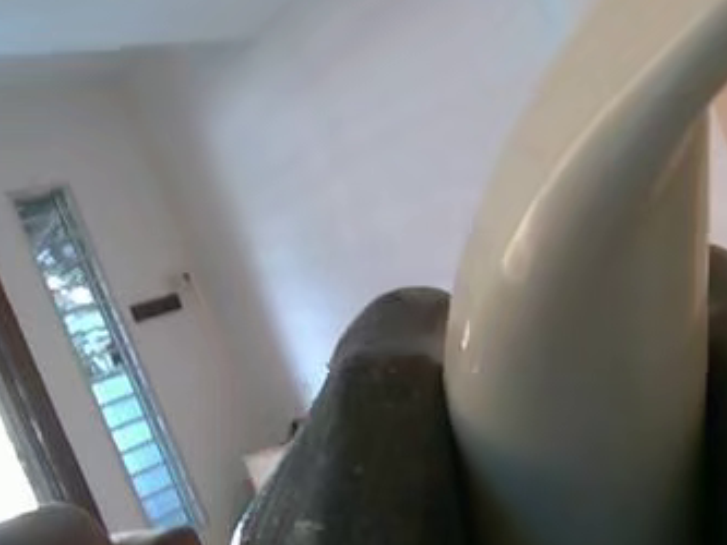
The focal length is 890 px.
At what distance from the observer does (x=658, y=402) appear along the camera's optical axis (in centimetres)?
5.9

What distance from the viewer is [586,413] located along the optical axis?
0.203ft

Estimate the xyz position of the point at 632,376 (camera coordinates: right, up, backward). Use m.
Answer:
(0.019, -0.007, -0.060)

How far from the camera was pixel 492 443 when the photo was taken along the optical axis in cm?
6.7

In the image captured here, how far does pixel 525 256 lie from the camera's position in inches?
2.57

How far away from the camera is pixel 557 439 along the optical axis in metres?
0.063

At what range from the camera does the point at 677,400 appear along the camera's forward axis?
0.194ft

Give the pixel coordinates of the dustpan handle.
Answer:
(645, 140)

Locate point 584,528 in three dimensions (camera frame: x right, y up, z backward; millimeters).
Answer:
(17, -19, -64)

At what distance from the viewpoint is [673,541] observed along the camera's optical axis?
0.063m

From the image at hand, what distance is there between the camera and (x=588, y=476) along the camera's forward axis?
6.3 centimetres
